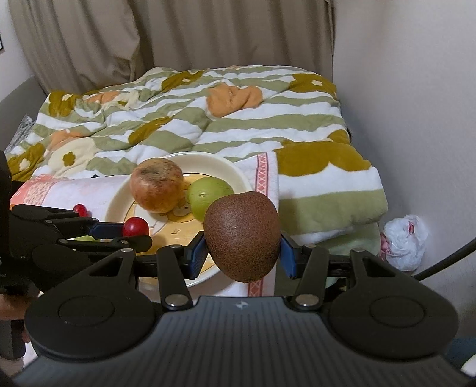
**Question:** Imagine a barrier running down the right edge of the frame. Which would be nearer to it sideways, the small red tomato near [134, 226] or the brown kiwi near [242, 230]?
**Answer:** The brown kiwi

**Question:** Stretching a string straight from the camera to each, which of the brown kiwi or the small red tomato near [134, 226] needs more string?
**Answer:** The small red tomato

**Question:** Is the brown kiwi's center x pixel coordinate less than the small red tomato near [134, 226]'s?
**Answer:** No

